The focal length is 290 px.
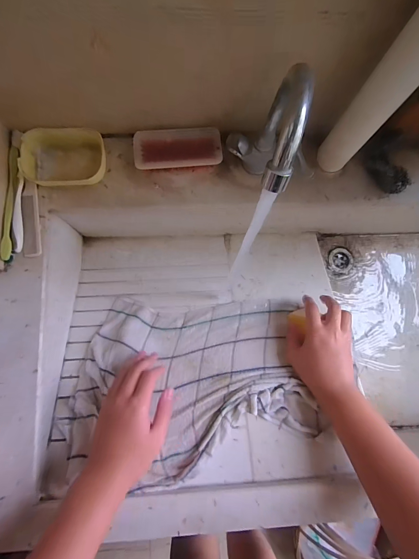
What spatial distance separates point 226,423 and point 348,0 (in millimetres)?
528

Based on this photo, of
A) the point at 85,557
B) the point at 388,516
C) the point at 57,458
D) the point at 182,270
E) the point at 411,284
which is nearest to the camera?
the point at 85,557

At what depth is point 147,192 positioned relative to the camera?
445mm

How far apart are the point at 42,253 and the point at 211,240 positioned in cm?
31.0

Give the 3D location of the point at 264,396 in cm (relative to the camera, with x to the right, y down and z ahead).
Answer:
(8.7, 18.4, 45.1)

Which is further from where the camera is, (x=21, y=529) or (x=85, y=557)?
(x=21, y=529)

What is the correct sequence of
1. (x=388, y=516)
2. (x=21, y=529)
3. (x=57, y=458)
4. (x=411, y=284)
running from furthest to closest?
(x=411, y=284) → (x=57, y=458) → (x=21, y=529) → (x=388, y=516)

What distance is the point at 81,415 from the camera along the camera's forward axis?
427 mm

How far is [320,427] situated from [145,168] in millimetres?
474

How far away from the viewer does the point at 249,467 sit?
1.376 ft

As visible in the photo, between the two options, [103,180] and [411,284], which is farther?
[411,284]

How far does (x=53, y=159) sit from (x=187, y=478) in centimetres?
50.8

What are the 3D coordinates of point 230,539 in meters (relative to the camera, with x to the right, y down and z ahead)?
(0.060, 0.759, 0.832)

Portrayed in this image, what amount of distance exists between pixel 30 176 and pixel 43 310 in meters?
0.197

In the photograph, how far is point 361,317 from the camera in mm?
651

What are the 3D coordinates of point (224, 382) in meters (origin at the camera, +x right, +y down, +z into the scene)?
(0.025, 0.170, 0.472)

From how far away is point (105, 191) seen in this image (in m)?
0.441

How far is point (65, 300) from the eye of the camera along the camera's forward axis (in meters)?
0.504

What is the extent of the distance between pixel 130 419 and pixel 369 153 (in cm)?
52.2

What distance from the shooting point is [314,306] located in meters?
0.471

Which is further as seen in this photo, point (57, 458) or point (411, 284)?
point (411, 284)

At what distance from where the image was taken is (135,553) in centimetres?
111.2

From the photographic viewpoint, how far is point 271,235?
0.621 metres
